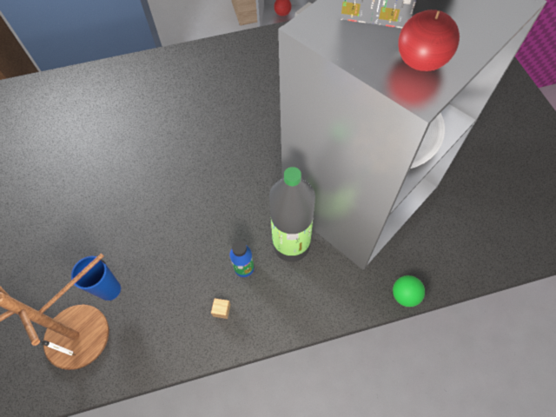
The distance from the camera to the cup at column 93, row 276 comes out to 90.3 centimetres.
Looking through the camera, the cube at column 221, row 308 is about 93.3 centimetres away.
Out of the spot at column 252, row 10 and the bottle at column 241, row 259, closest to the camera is the bottle at column 241, row 259.
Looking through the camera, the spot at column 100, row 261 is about 86.3 centimetres away.
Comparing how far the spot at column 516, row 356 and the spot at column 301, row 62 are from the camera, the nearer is the spot at column 301, row 62.
